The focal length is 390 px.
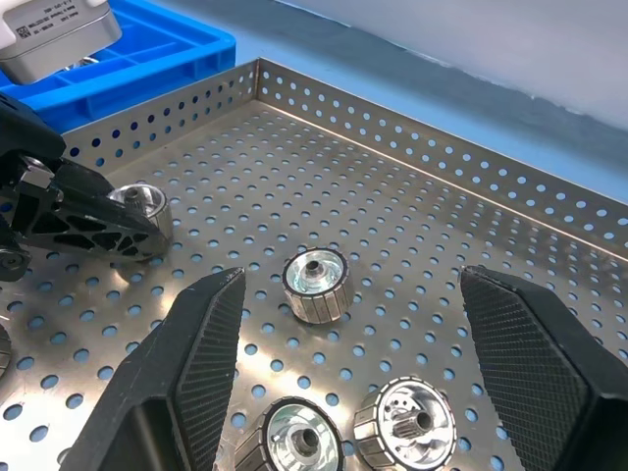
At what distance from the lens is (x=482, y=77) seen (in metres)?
0.521

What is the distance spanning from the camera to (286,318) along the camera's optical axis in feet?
0.713

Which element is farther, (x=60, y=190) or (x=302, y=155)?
(x=302, y=155)

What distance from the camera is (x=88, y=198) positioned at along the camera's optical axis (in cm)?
17.7

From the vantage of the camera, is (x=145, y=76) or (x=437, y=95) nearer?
(x=145, y=76)

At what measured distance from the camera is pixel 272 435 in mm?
143

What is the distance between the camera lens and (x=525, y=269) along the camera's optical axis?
0.921 feet

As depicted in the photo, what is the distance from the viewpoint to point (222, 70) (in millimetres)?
354

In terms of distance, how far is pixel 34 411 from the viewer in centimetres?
16.3

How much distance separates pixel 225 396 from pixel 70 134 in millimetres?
228

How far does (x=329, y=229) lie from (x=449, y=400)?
13.3cm

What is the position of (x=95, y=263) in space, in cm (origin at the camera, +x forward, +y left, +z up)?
(21.9, 12.0, -1.6)

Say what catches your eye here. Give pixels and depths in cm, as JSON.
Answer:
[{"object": "held roller", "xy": [148, 205], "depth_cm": 22.8}, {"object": "roller standing alone", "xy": [316, 285], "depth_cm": 20.3}]

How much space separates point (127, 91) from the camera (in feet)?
0.933

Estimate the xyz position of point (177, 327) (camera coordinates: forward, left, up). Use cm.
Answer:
(7.1, 2.4, -1.7)

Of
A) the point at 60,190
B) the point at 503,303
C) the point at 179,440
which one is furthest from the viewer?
the point at 60,190

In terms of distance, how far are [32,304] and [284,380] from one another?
0.133 meters

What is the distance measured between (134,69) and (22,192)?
0.185 meters
